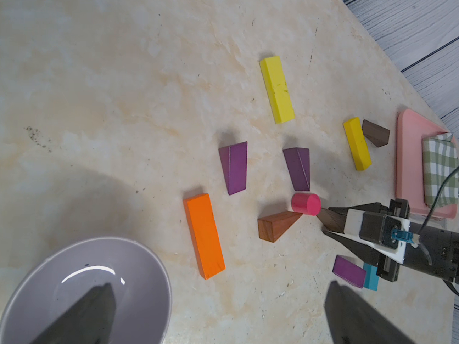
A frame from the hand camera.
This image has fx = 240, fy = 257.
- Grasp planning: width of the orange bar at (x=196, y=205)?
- ~32 mm
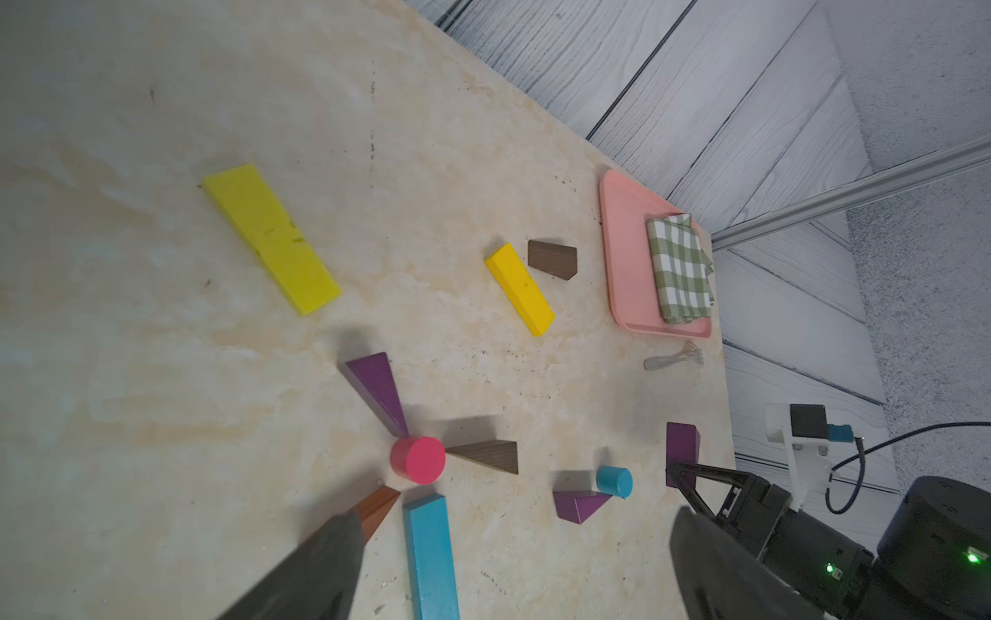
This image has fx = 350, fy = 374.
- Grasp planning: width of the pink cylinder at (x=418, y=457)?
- ~38 mm
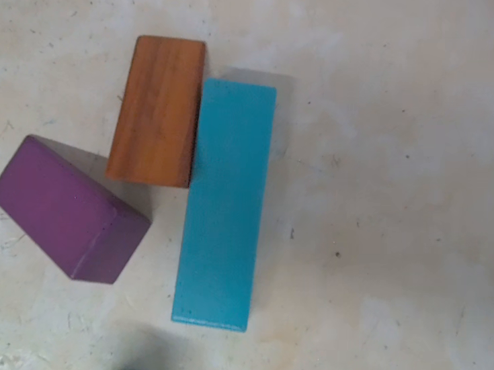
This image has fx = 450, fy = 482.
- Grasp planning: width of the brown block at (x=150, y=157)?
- ~30 mm
